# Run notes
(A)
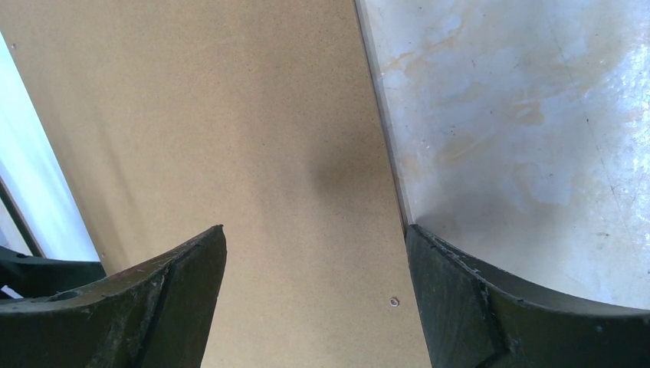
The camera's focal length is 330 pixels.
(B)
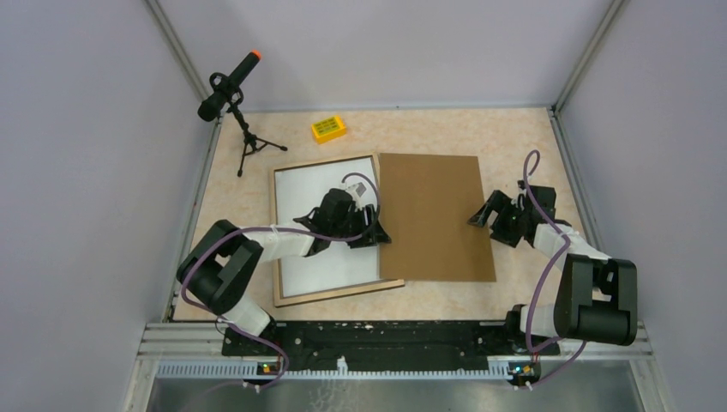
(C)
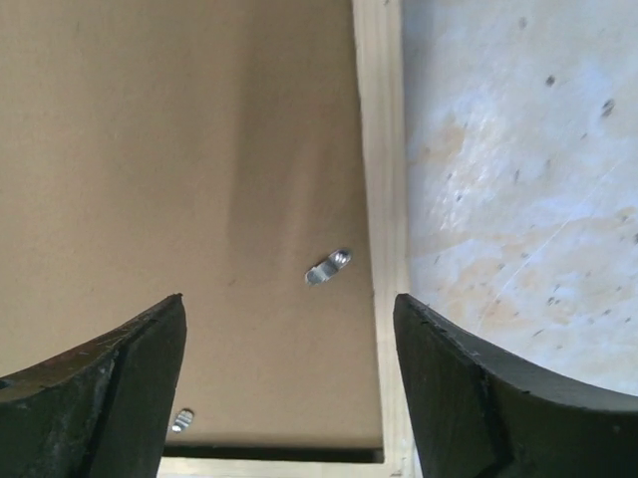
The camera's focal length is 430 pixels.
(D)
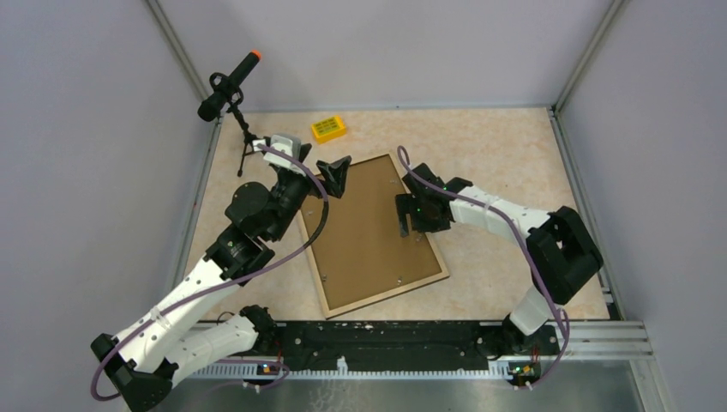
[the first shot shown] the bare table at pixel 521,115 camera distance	11.3 cm.
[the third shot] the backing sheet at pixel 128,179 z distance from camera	18.7 cm.
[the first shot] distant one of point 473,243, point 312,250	Point 312,250.
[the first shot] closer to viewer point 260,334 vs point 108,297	Point 108,297.
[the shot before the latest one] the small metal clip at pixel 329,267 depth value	19.7 cm.
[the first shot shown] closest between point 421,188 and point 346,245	Point 421,188.
